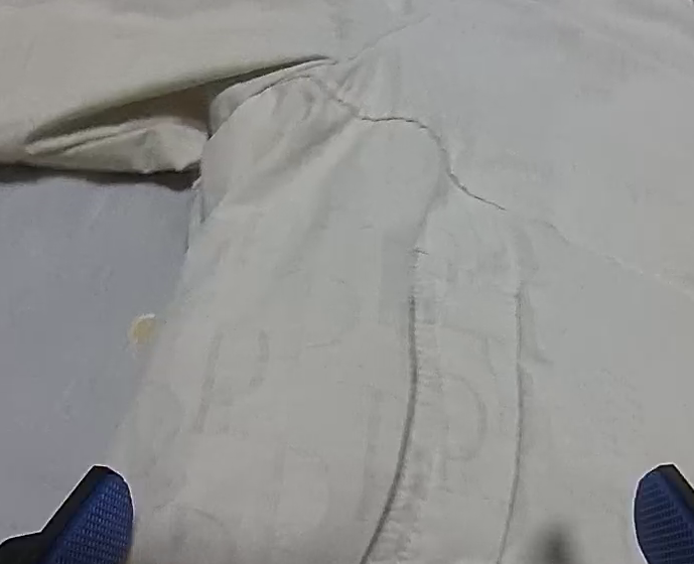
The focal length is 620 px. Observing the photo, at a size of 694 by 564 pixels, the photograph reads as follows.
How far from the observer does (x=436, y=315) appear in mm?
167

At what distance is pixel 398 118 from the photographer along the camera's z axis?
209 mm

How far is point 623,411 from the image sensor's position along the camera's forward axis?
0.539 feet

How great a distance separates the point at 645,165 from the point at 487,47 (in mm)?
87

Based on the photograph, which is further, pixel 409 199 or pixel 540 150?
pixel 540 150

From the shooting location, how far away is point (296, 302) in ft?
0.508

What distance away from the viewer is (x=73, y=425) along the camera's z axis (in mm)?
165

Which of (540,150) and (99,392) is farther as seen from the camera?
(540,150)

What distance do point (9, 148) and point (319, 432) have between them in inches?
5.85

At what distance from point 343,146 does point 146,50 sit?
83 mm

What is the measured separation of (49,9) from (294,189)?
0.482 feet

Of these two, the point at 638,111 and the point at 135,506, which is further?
the point at 638,111

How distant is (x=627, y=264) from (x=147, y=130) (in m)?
0.177

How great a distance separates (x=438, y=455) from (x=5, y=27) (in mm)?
239

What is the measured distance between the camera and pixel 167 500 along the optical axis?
0.402 feet

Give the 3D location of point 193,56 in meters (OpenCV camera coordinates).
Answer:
(-0.054, -0.078, 0.201)

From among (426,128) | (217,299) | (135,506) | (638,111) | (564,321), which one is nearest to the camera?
(135,506)

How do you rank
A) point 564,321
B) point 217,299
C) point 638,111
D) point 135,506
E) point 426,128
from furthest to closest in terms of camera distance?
point 638,111
point 426,128
point 564,321
point 217,299
point 135,506

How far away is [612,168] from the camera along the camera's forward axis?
23.9cm

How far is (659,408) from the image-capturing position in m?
0.168

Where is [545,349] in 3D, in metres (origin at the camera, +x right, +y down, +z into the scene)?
(0.057, 0.019, 0.172)

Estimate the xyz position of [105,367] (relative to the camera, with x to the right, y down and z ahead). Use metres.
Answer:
(-0.073, 0.025, 0.176)

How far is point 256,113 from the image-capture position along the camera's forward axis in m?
0.194
